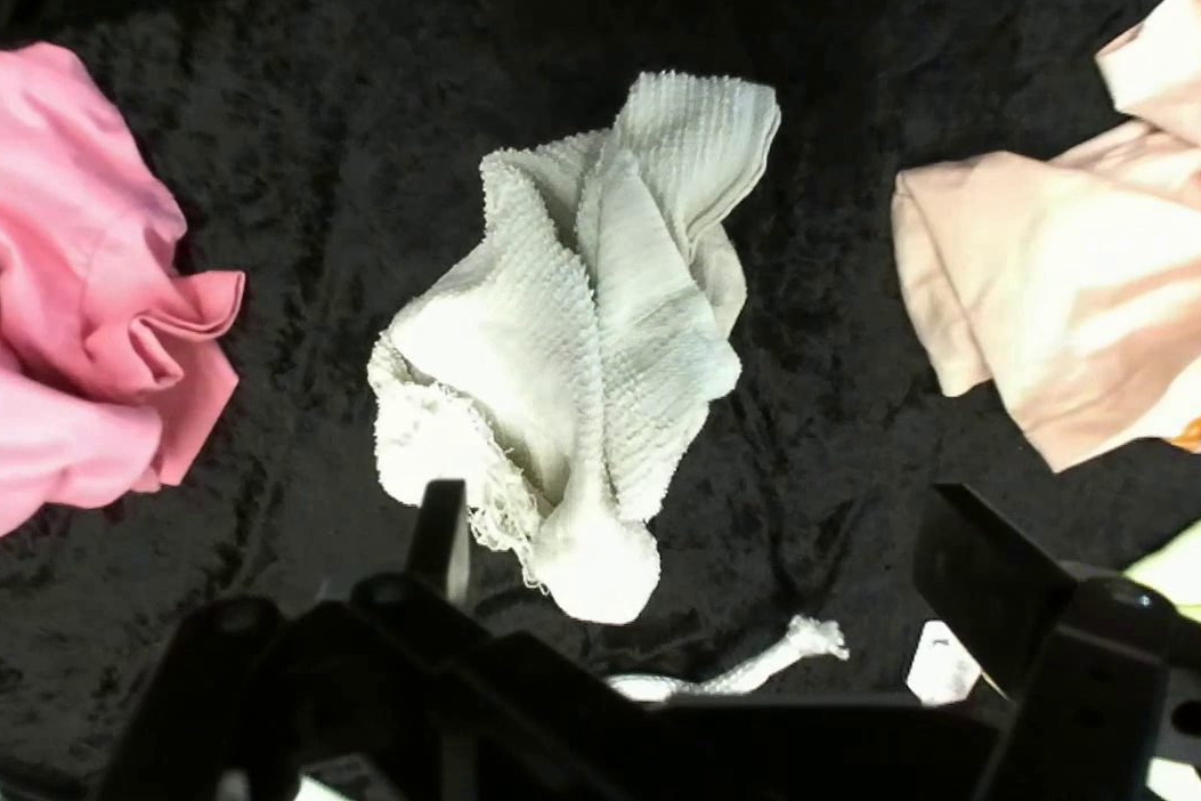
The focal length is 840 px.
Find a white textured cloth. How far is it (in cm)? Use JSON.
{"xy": [556, 363], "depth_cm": 30.7}
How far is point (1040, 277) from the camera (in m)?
0.338
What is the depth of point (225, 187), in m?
0.362
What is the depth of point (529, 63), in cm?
34.5
